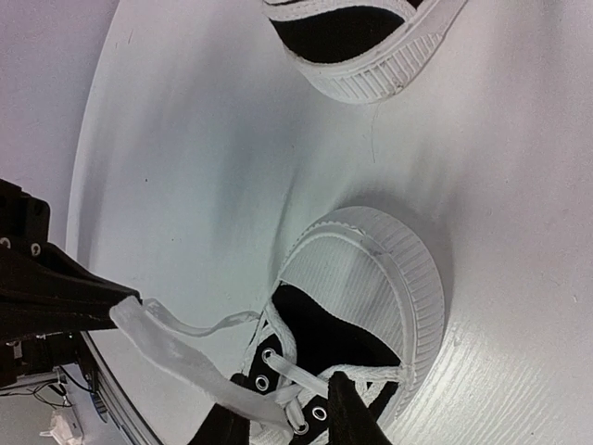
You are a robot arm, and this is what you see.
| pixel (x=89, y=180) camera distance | 46.6 cm |
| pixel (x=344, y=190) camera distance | 18.5 cm |
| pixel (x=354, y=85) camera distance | 14.8 cm |
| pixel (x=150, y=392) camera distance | 34.4 cm |
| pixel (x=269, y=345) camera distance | 15.8 cm |
